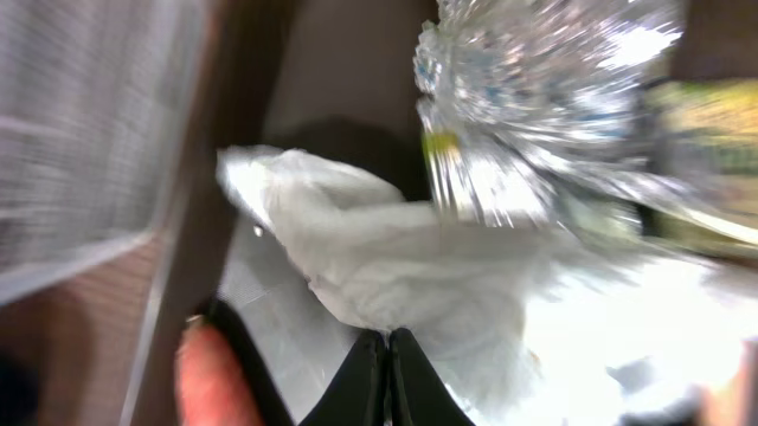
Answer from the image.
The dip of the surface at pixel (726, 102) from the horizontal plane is 8 degrees.
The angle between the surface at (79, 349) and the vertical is 90 degrees.
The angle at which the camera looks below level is 84 degrees.
